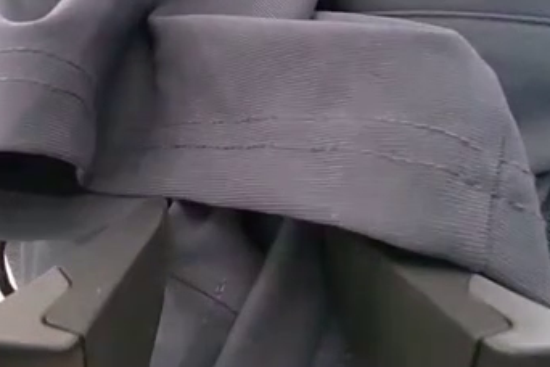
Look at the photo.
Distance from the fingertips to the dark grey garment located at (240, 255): 0.011m.
